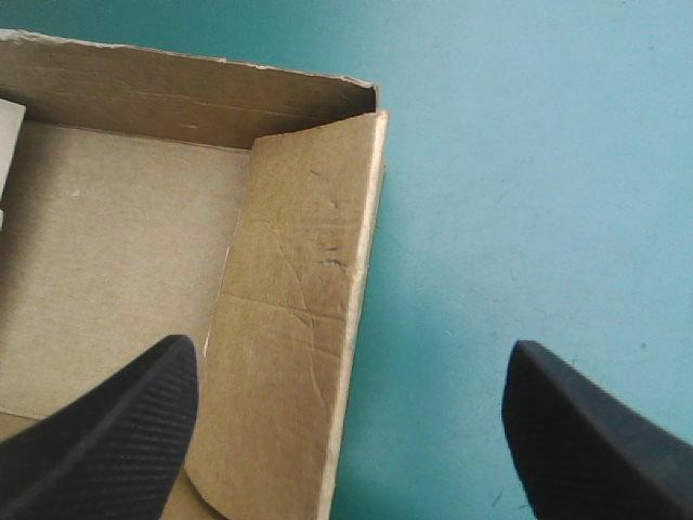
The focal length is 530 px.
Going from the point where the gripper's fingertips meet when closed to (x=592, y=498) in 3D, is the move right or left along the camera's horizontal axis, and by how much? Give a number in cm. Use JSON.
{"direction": "right", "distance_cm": 3.7}

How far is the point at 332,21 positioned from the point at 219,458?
0.260 m

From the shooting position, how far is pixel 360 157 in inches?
8.64

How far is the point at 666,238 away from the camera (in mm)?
294

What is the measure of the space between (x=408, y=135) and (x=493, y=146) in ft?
0.162

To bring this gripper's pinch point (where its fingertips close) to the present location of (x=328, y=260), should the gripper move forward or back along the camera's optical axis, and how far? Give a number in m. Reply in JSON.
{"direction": "forward", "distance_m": 0.098}

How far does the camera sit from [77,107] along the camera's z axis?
1.014ft

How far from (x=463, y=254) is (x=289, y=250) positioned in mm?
111

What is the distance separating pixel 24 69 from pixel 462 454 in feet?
0.982

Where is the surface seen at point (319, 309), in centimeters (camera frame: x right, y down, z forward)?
(-1.0, 3.0, 21.8)

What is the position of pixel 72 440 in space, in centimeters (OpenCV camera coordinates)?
(-3.9, 2.9, 7.7)

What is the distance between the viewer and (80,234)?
1.079 ft

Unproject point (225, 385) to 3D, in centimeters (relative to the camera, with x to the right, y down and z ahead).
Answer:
(-5.9, 7.4, 26.3)

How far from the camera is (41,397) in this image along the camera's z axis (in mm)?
315

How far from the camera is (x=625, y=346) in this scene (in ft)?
0.946

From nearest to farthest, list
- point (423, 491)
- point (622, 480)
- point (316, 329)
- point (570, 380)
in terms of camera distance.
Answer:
point (622, 480)
point (570, 380)
point (316, 329)
point (423, 491)

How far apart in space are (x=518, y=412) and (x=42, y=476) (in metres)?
0.087

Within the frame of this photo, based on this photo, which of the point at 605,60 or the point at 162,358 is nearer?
the point at 162,358

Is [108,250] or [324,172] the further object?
[108,250]

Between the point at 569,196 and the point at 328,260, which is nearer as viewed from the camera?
the point at 328,260

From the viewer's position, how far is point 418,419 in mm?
295

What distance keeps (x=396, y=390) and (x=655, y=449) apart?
0.749 ft

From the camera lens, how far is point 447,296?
30.3cm

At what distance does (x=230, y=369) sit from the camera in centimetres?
26.3

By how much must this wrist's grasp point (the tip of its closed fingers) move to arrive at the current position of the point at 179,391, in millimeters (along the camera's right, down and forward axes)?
(-35, 0, -13)

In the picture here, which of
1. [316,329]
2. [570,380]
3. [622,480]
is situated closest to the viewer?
[622,480]

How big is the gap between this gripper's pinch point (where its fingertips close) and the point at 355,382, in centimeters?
18.6
